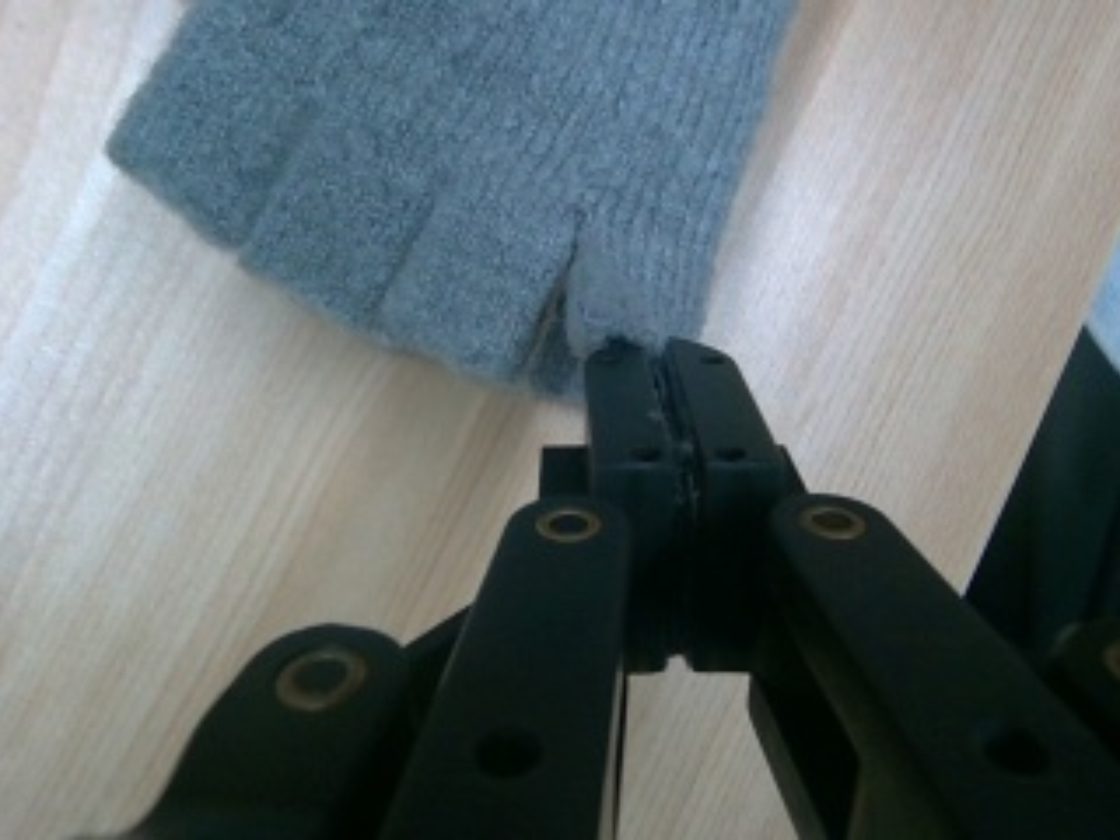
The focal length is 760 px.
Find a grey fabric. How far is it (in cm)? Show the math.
Position in the image: (456, 162)
Edges: (162, 196), (729, 196)
Size in the image = 729 − 162 = 567 px
Real size ≈ 9.4 cm
Distance from the camera = focal length × real size ÷ size in the image = 760 × 9.4 ÷ 567 = 12.6 cm
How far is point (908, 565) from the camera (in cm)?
7.0
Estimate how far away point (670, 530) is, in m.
0.084
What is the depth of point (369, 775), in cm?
5.3
